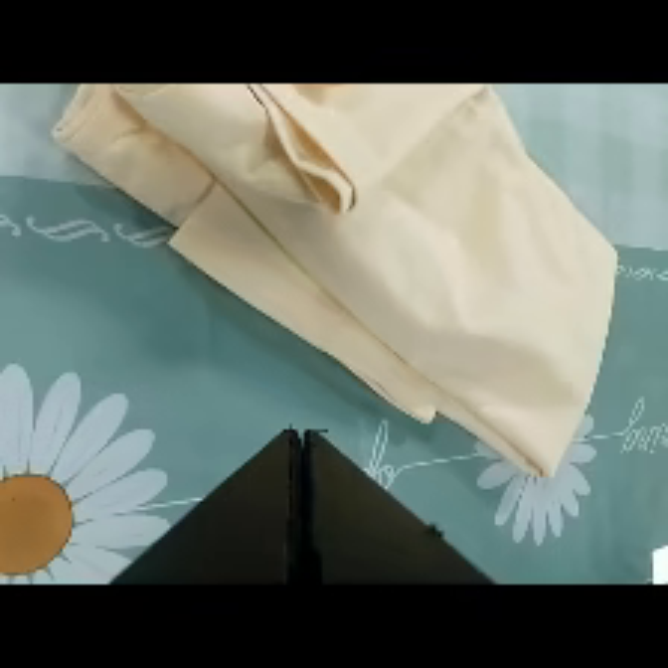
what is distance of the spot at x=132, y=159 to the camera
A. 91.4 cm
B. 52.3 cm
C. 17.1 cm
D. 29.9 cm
D
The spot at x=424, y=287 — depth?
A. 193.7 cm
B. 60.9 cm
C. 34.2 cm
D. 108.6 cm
C
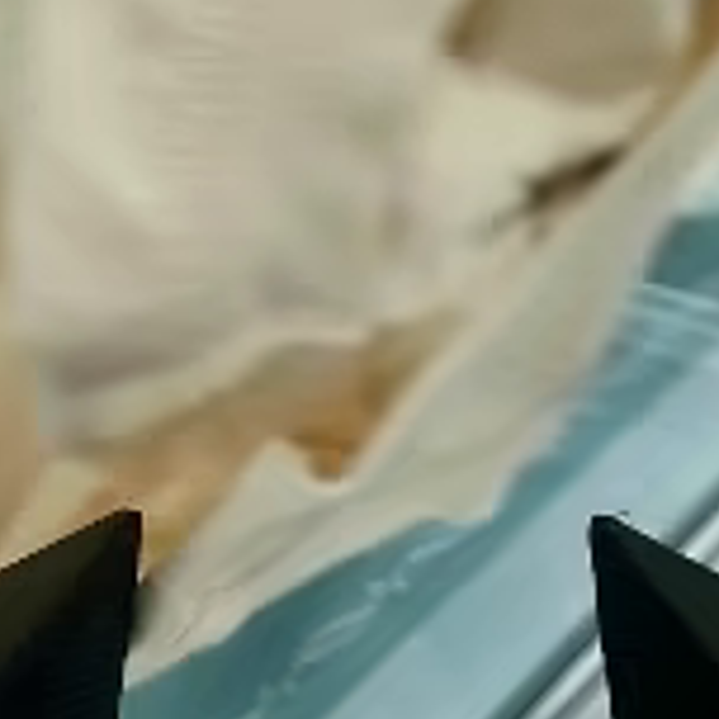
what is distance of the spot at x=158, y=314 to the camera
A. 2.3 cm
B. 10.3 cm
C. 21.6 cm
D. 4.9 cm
C
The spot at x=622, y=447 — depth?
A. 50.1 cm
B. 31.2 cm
B
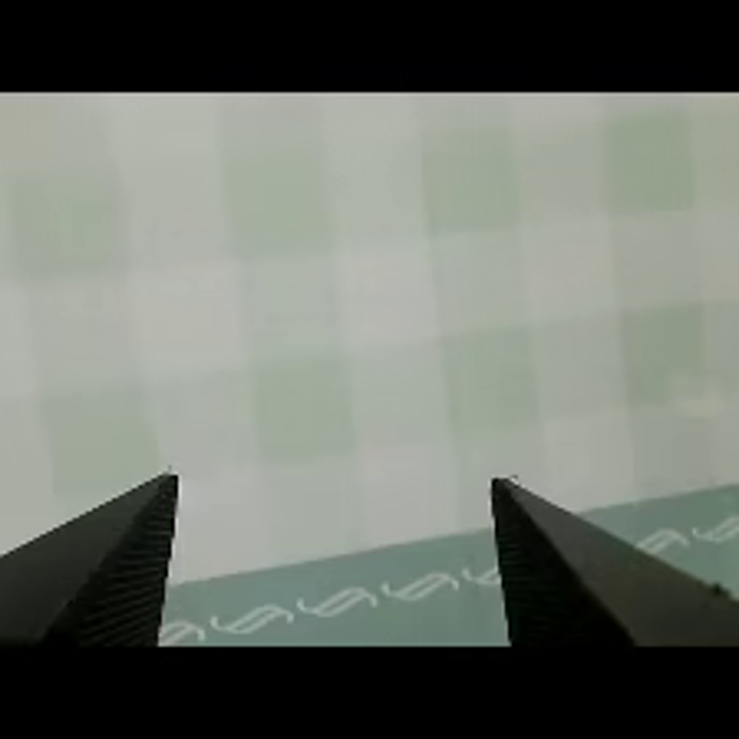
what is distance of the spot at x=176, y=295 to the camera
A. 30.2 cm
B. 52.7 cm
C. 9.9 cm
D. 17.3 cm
A
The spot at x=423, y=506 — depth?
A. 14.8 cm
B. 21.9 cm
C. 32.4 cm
C
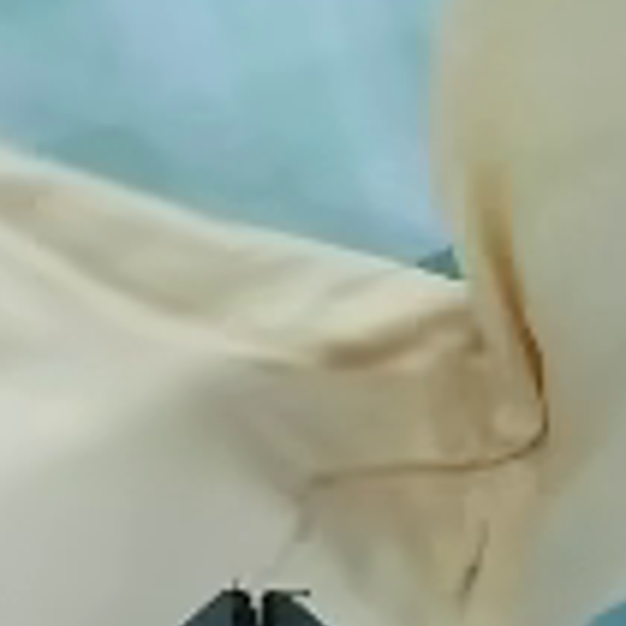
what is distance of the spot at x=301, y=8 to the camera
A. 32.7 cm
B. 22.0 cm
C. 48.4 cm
C
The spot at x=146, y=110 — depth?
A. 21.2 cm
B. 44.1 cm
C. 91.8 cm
B
